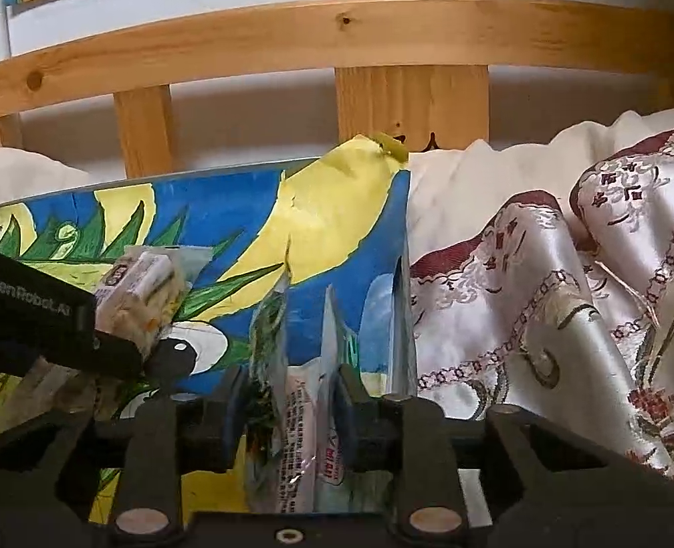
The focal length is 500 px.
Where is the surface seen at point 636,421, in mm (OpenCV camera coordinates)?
(90, 44, 125)

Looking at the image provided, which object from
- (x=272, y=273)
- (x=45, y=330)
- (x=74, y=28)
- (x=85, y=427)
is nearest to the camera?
(x=85, y=427)

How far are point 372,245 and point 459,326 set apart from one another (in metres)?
0.07

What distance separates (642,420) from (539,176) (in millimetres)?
186

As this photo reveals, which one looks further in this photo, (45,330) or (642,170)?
(642,170)

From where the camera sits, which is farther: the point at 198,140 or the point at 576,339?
the point at 198,140

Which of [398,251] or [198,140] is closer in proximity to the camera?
[398,251]

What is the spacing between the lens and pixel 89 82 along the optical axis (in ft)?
1.21

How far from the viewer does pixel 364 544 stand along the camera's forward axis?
5.4cm

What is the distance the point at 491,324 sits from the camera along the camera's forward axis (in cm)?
22.2

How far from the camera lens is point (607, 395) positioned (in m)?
0.14

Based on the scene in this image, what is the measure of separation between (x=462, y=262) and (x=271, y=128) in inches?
8.77

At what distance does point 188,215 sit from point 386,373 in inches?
8.04

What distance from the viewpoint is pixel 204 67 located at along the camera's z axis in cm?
36.0

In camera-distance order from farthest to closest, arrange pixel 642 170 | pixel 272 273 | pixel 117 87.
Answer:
pixel 117 87
pixel 272 273
pixel 642 170

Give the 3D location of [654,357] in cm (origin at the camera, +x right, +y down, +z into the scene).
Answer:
(12.7, 3.4, 16.8)

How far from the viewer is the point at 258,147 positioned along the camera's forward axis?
0.41 m

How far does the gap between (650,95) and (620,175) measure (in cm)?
21.6

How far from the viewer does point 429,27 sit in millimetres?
335

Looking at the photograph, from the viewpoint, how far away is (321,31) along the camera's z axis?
1.121ft

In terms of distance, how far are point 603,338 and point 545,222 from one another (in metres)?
0.07

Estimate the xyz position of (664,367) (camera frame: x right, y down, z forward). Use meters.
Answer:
(0.126, 0.036, 0.159)

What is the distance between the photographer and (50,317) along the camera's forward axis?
13.7 centimetres
